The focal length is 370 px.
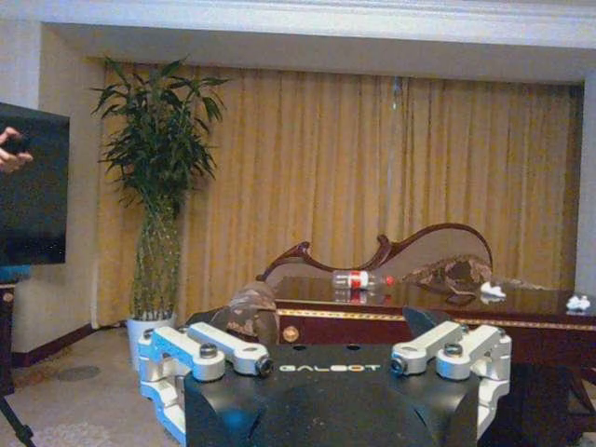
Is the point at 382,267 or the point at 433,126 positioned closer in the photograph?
the point at 382,267

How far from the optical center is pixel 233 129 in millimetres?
3148

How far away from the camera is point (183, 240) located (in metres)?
3.139

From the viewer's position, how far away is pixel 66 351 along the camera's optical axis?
8.823ft

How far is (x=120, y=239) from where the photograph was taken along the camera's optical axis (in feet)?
10.285

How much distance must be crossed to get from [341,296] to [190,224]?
230.1cm

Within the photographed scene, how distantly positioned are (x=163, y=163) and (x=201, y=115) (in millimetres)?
898

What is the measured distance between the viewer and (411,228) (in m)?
3.152

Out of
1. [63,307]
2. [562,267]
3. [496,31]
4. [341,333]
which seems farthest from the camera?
[562,267]

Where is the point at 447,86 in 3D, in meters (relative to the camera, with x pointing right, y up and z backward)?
(1.288, 1.236, -3.171)

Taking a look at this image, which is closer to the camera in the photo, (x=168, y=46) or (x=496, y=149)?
(x=168, y=46)

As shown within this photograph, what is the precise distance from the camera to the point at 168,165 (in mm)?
2431

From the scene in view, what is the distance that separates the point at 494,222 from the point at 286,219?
1.815 metres

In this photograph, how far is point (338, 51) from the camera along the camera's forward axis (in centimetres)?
261.9

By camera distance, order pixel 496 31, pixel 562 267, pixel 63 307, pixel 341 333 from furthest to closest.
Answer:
pixel 562 267 → pixel 63 307 → pixel 496 31 → pixel 341 333

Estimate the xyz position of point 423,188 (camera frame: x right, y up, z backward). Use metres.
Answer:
(1.073, 0.343, -3.173)

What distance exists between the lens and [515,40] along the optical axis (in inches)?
92.99

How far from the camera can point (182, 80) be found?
8.344ft

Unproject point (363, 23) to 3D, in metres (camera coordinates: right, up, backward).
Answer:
(0.416, 1.325, -2.361)

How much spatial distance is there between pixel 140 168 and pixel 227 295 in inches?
50.87

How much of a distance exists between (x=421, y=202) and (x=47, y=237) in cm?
278.4

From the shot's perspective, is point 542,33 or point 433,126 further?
point 433,126

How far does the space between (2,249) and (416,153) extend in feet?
9.780
